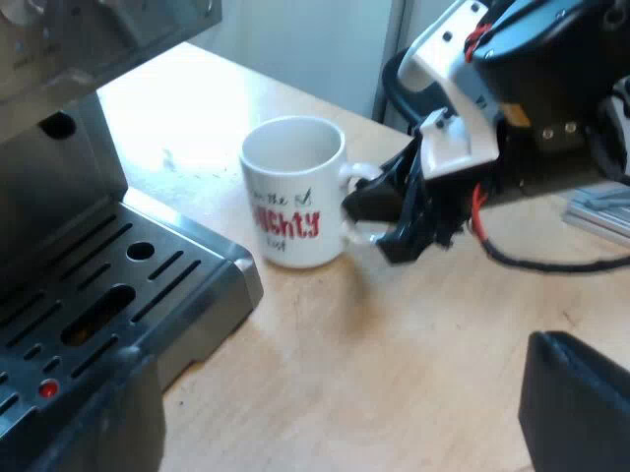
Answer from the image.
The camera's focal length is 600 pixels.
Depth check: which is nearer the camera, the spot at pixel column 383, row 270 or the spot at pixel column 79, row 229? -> The spot at pixel column 79, row 229.
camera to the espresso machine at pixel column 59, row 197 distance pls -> 412 mm.
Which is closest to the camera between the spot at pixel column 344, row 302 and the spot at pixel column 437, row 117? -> The spot at pixel column 437, row 117.
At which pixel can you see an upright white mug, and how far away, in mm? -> column 293, row 197, 426 mm
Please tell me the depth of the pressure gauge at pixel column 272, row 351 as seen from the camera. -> No pressure gauge in this image.
